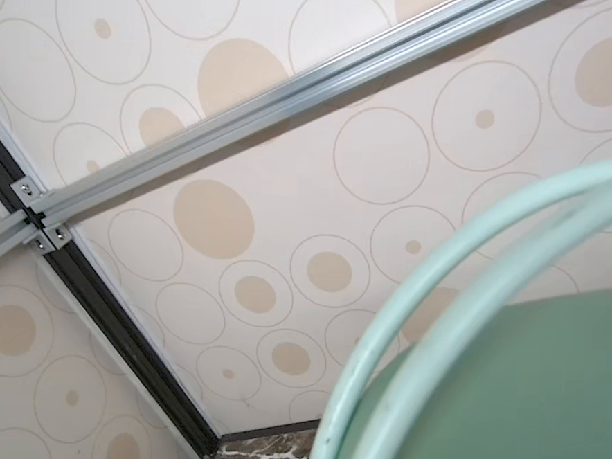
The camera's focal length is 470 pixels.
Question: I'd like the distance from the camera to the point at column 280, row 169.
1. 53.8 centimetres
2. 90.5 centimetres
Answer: 1. 53.8 centimetres

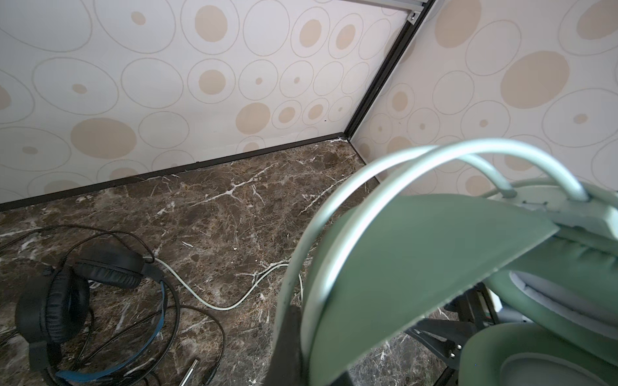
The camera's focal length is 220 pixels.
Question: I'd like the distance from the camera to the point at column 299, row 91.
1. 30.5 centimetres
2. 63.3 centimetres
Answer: 2. 63.3 centimetres

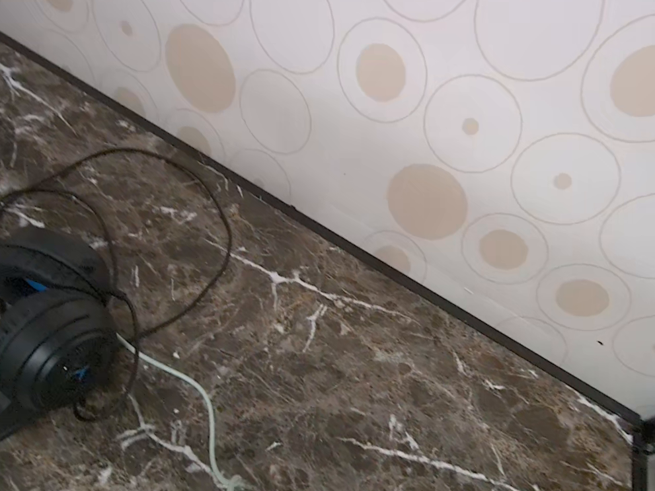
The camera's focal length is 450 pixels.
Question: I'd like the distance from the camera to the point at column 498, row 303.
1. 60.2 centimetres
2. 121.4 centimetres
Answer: 1. 60.2 centimetres

